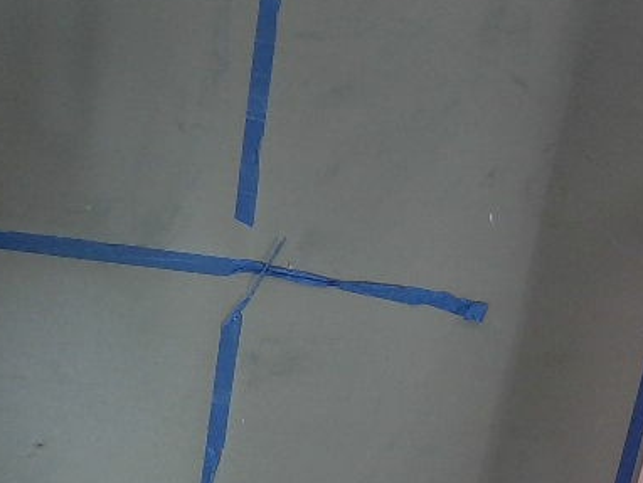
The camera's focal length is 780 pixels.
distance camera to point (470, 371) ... 425 millimetres
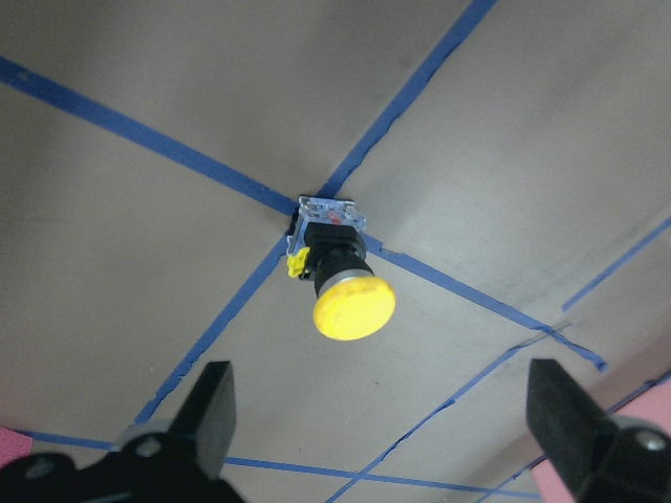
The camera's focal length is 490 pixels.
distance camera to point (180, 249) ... 304 millimetres
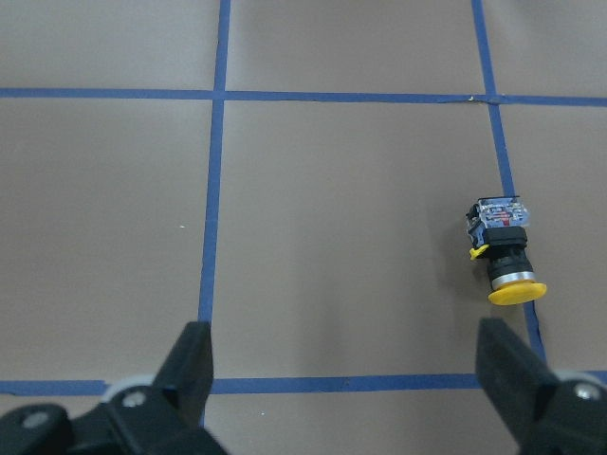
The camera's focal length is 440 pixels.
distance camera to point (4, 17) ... 401 millimetres
